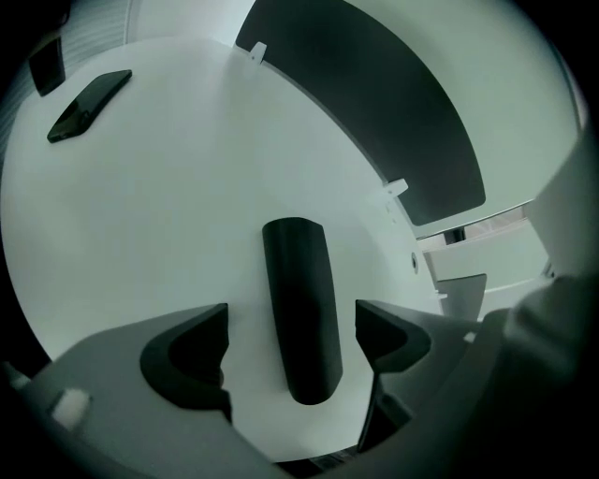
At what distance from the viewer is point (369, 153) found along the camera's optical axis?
312 mm

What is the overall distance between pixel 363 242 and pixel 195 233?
21.7 centimetres

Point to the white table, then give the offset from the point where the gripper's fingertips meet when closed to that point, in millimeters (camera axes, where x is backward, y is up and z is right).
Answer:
(168,216), offset (23, 70, -110)

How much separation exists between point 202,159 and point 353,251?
0.688 ft

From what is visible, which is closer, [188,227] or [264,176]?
[188,227]

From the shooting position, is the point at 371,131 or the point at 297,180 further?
the point at 371,131

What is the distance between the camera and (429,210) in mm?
316

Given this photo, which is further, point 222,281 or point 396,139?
point 396,139

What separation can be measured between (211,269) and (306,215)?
0.111m

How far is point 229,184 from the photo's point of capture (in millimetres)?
121

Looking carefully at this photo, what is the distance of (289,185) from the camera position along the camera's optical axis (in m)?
0.159

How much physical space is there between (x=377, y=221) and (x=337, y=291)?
18.0cm

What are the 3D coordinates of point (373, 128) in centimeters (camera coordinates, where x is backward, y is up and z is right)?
(-26.1, 25.6, 17.6)

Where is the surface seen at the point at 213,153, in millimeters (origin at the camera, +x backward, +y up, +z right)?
(-117, 84, -85)

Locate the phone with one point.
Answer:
(88, 103)

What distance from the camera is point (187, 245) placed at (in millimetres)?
92

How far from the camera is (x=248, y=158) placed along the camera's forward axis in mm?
137

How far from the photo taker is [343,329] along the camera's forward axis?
14.8cm

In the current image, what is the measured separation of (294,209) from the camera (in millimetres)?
154

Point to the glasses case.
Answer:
(300, 300)
